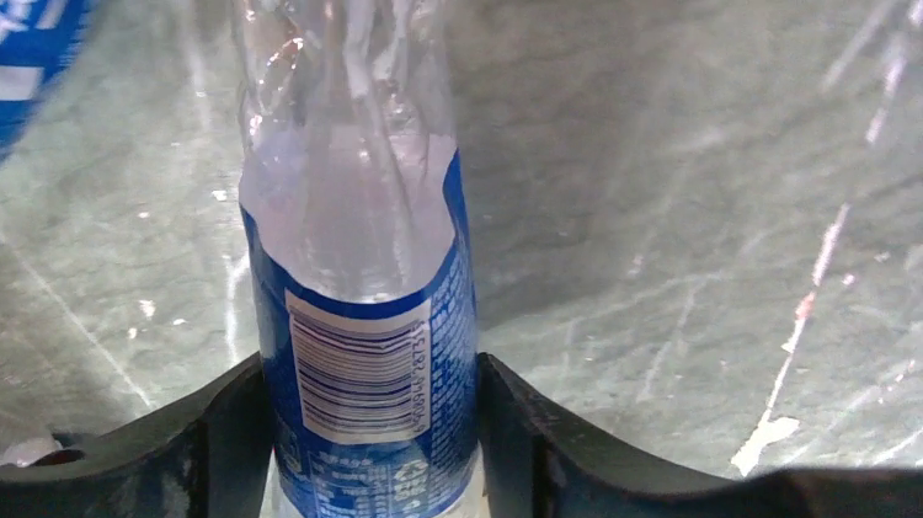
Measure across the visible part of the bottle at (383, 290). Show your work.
True size ≈ 4.4 cm
Opposite edges: (256, 302), (472, 282)
Size in pixels = sqrt((472 - 256)^2 + (302 - 282)^2) = 217 px
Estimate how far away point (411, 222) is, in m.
0.10
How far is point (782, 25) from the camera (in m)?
0.11
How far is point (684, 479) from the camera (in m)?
0.07
